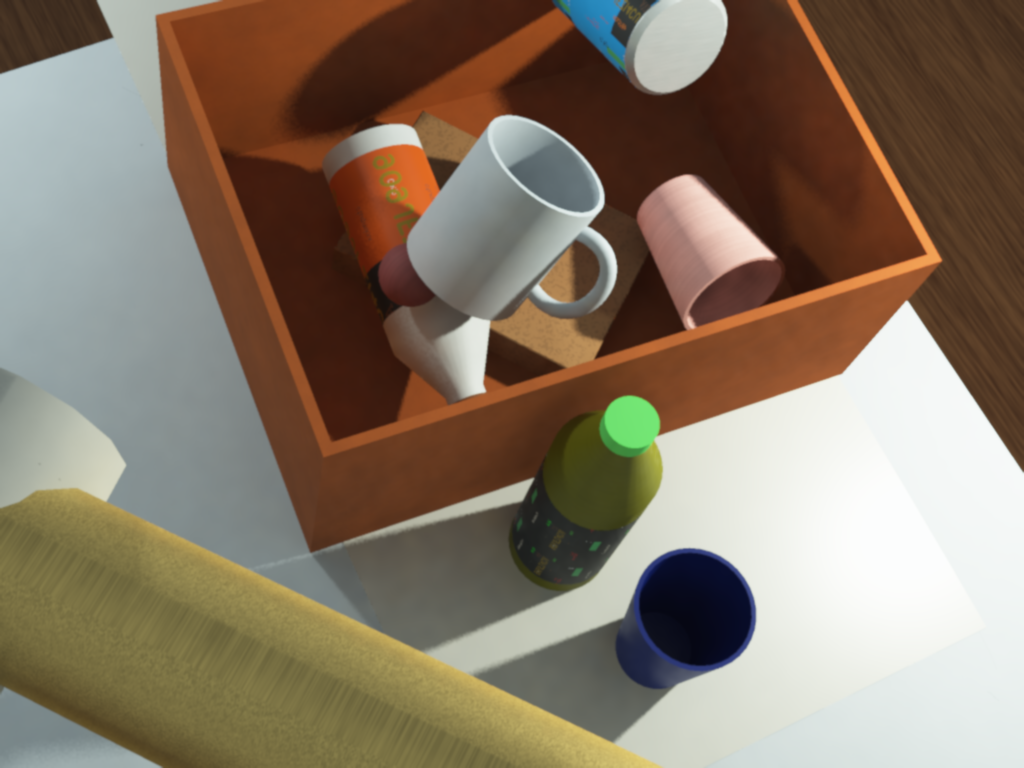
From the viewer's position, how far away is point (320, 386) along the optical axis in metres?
1.01

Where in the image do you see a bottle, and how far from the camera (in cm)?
(383, 219), 96.4 cm

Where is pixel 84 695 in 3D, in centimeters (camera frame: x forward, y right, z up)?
(47.5, -13.5, -9.8)

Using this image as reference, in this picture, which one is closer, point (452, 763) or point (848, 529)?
point (452, 763)

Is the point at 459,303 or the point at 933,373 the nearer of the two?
the point at 459,303

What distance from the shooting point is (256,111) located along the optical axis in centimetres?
102.8

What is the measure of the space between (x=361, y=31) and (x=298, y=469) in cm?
29.7

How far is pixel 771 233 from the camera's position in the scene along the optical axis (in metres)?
1.10

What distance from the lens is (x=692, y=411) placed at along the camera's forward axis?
1013 mm

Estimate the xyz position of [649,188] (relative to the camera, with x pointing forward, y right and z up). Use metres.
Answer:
(1.113, 0.101, 0.144)

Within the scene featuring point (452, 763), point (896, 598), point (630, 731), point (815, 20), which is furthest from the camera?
point (815, 20)

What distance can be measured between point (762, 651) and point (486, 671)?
183 millimetres

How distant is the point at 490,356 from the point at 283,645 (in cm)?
57.7

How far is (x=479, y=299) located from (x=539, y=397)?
0.08 m

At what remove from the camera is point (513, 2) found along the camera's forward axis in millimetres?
1030

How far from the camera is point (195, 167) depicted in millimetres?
935

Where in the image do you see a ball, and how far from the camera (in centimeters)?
[402, 279], 91.5 centimeters

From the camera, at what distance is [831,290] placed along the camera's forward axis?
0.90 metres

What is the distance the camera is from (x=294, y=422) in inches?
34.09
